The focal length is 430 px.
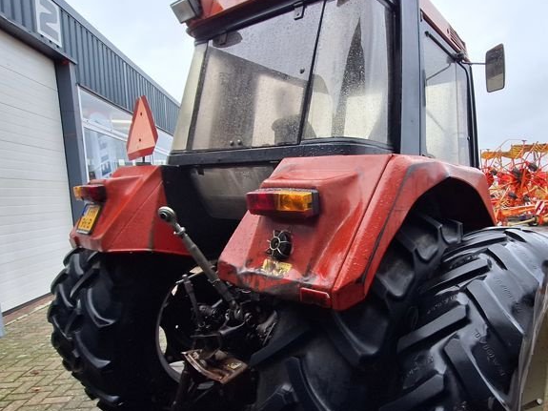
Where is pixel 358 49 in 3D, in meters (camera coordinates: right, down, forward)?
(0.33, -0.58, 1.64)

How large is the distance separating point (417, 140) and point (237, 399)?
1459 millimetres

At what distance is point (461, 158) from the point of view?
2.35m

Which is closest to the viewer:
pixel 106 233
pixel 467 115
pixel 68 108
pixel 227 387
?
pixel 227 387

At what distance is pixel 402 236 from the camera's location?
4.21 feet

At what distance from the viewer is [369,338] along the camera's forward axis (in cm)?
110

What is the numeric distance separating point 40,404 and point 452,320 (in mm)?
3149

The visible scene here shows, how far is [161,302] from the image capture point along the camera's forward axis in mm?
2302

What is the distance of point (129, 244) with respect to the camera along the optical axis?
2.05 meters

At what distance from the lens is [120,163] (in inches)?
359

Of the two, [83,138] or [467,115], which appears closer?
[467,115]

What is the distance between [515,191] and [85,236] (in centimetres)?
1772

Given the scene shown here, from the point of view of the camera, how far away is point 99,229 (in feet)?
6.82

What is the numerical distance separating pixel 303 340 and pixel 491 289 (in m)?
0.54

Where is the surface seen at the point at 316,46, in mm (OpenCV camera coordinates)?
(182, -618, 1743)

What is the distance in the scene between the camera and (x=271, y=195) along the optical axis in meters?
1.21

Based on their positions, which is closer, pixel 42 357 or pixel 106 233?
pixel 106 233

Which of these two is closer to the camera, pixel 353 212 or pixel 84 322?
pixel 353 212

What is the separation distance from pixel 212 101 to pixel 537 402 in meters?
2.01

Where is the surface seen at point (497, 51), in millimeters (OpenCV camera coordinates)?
(1342, -921, 2470)

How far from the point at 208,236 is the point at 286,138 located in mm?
831

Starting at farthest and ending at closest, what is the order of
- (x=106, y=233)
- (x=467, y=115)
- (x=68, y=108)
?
(x=68, y=108) > (x=467, y=115) > (x=106, y=233)

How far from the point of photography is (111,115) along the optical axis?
8790 millimetres
